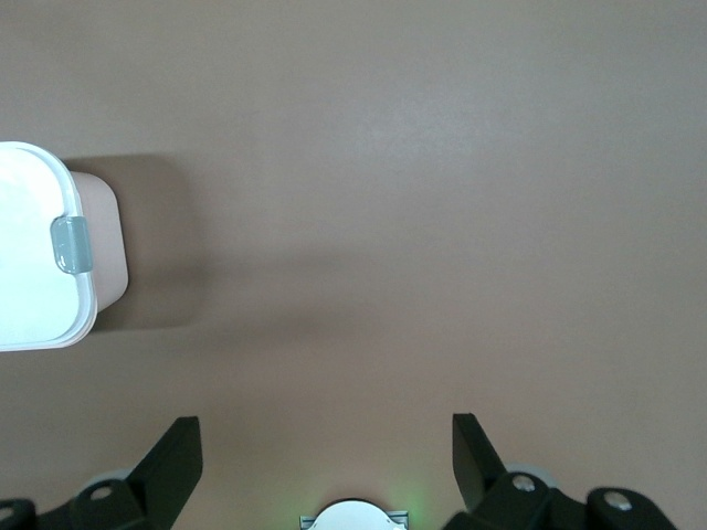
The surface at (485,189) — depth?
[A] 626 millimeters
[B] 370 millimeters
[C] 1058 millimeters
A

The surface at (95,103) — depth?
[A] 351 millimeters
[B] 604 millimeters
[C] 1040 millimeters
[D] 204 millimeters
B

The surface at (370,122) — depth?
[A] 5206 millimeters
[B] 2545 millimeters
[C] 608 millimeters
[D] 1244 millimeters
C

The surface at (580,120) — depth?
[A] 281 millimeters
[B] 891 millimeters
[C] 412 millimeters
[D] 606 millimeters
D

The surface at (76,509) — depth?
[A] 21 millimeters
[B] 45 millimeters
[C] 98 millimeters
C

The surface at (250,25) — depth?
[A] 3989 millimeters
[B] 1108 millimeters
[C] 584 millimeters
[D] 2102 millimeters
C

